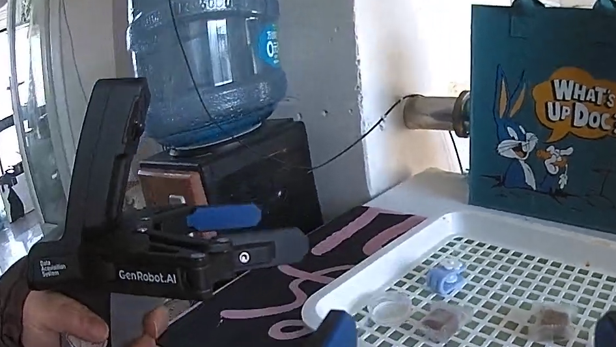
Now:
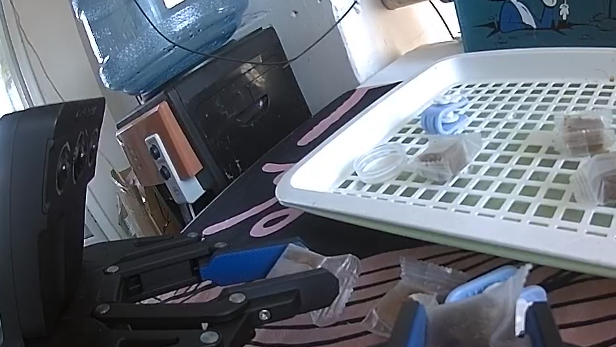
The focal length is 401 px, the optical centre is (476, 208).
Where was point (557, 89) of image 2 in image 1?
[540, 265]
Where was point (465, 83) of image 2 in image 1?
[465, 238]
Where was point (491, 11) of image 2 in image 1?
[499, 166]
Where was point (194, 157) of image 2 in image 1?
hidden
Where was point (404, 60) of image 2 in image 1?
[412, 183]
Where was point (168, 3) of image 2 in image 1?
[217, 81]
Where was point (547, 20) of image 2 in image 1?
[546, 185]
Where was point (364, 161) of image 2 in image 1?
[375, 300]
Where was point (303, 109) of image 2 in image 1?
[315, 211]
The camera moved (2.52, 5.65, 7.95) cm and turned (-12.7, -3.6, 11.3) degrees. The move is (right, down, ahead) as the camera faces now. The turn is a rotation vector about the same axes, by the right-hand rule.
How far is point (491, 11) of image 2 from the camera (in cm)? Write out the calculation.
Same point in image 1: (499, 166)
Lens distortion: too large to triangulate
Estimated depth ≈ 46.7 cm
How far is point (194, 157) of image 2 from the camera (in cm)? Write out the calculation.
Same point in image 1: hidden, so can't triangulate
Estimated depth ≈ 40.8 cm
